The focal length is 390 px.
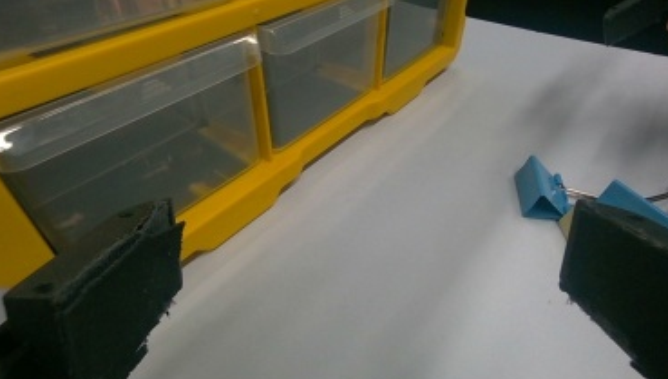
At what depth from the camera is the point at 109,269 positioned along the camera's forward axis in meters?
0.066

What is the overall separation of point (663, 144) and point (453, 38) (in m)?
0.195

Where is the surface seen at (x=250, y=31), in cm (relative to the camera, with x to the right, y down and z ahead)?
(-4.0, -7.5, 18.7)

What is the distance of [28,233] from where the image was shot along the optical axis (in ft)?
0.457

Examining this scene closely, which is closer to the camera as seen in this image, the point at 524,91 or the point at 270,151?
the point at 270,151

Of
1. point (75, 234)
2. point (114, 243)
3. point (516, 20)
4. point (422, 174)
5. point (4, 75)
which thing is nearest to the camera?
point (114, 243)

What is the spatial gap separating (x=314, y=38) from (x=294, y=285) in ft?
0.436

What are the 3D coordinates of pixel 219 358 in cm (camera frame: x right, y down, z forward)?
(-5.2, 7.7, 17.9)

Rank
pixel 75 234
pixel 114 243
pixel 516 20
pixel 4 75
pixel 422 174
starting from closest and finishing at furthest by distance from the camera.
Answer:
pixel 114 243, pixel 4 75, pixel 75 234, pixel 422 174, pixel 516 20

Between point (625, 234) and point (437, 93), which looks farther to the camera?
point (437, 93)

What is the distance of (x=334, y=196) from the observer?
0.259m

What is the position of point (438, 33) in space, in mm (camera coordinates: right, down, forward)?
(99, -148, 370)

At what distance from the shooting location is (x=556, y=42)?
0.456 m

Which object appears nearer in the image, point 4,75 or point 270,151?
point 4,75

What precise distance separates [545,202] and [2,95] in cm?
27.2

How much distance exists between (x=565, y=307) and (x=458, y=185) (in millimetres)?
98

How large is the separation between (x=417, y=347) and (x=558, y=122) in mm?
246

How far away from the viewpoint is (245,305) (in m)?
0.199

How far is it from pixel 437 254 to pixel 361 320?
0.199ft

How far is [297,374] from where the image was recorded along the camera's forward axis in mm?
174

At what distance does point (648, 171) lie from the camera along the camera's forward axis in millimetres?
280

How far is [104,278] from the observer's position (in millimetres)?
65

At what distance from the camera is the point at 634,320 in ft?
0.238
